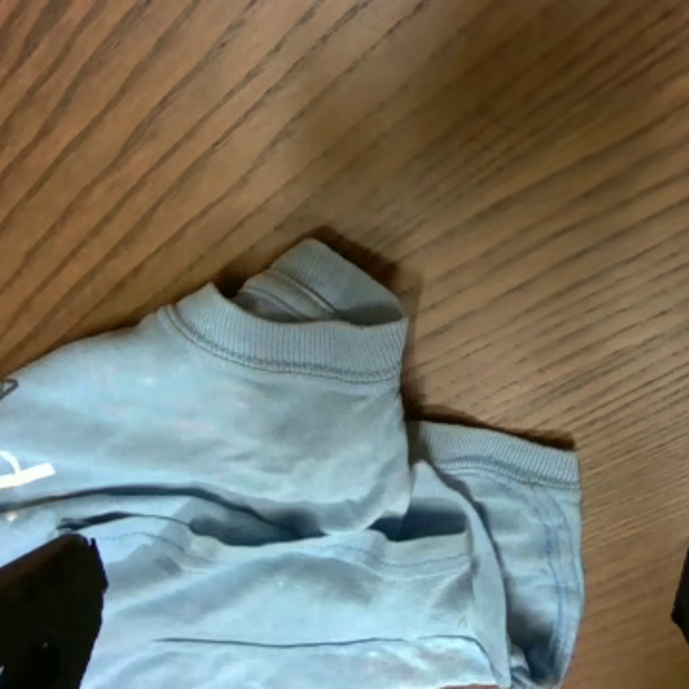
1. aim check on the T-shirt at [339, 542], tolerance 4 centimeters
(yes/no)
no
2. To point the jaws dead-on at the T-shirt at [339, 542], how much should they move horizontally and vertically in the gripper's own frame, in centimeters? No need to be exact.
2 centimeters to the left / 10 centimeters down
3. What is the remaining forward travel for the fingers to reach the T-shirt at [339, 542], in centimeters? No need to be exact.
12 centimeters
